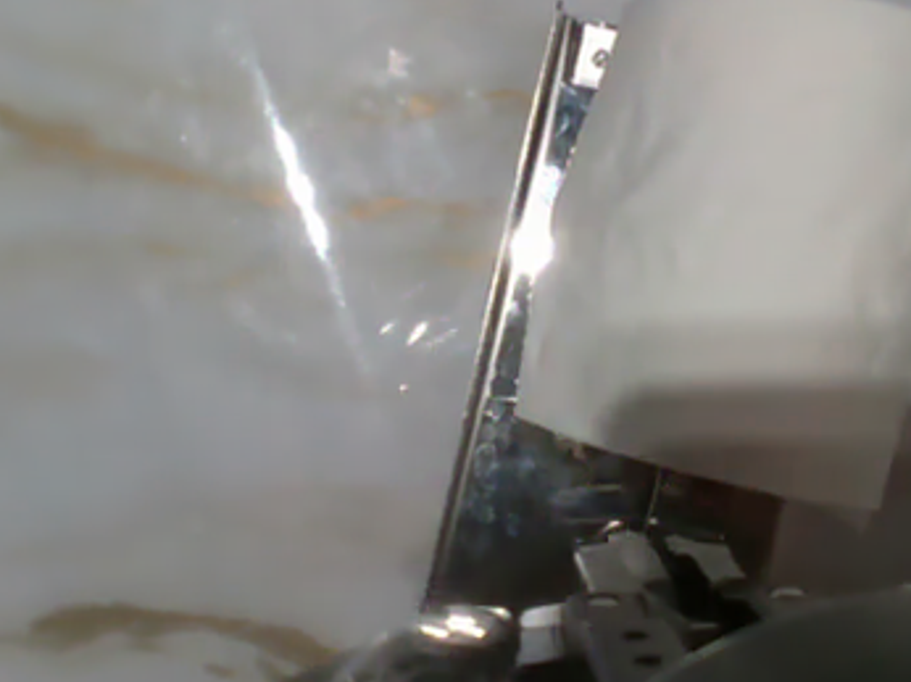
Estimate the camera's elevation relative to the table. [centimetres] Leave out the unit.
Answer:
36.3
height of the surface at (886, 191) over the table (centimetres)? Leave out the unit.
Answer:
10.5
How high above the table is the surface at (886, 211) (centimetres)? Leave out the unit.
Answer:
10.4
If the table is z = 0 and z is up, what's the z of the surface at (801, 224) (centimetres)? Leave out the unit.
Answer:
10.9
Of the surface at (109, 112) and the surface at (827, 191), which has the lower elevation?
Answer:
surface at (109, 112)
